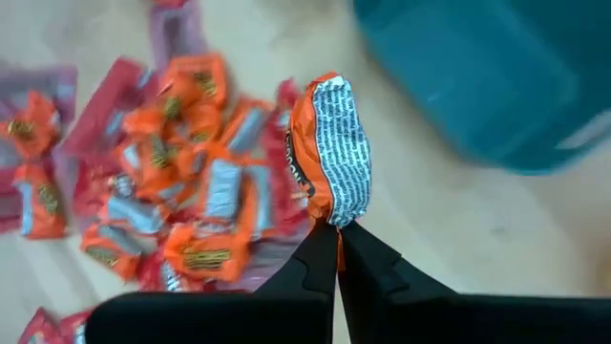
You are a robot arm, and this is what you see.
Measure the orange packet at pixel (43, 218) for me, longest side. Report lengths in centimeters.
7.4 centimeters
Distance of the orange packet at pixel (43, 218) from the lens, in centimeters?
29.3 centimeters
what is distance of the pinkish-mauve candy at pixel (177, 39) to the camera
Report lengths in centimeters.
31.2 centimeters
